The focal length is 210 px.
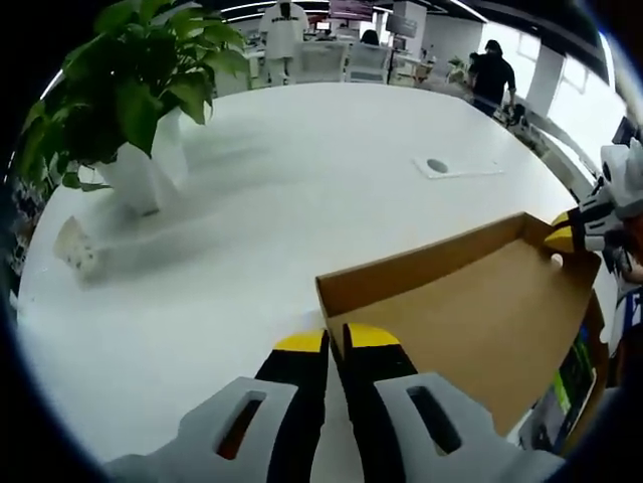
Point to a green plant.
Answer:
(121, 81)

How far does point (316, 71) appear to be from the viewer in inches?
56.50

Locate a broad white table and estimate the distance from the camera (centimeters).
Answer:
(301, 190), 27.9 centimeters

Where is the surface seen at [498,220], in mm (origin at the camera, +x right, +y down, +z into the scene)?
(186, -15, 182)

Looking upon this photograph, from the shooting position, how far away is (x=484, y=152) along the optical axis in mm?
413

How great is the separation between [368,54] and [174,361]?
2.743 meters

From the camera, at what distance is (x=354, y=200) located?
27.2cm

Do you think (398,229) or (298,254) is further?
(398,229)

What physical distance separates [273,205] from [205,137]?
1.009ft

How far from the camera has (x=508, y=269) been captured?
191 mm

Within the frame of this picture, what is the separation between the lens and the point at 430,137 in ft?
1.355

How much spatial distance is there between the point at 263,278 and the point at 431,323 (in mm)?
163

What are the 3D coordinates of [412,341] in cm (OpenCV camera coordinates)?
(6.5, 8.5, 14.6)

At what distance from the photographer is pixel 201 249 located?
0.715ft

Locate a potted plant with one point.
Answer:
(131, 102)

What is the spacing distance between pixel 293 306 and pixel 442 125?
0.582 metres

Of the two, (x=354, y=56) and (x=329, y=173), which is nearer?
(x=329, y=173)

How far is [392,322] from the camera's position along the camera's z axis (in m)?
0.158

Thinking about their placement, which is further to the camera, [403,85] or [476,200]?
[403,85]

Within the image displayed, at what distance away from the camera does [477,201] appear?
0.291 m
